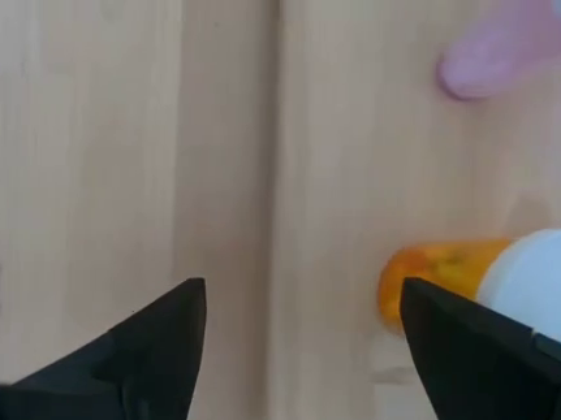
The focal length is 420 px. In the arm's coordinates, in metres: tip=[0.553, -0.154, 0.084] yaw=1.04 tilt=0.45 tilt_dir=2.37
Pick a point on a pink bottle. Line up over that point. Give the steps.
Pink bottle: pixel (506, 59)
Spot straight below the gripper: (276, 292)
Gap right in the picture ≈ 0.067 m
Gap up in the picture ≈ 0.073 m
Picture right, in the arm's axes = (cos(yaw), sin(yaw)) = (cos(1.04), sin(1.04)) = (0.506, 0.862)
Picture up, in the arm's axes = (-sin(yaw), cos(yaw)) = (-0.862, 0.506)
Move = gap right · picture right + gap up · picture up = 0.067 · (0.506, 0.862) + 0.073 · (-0.862, 0.506) = (-0.029, 0.095) m
New position = tip + move = (0.553, -0.154) + (-0.029, 0.095) = (0.524, -0.059) m
Length of the move = √((-0.029)² + 0.095²) = 0.099 m
Already lined up (within 0.02 m)? 0.099 ≥ 0.02, so no
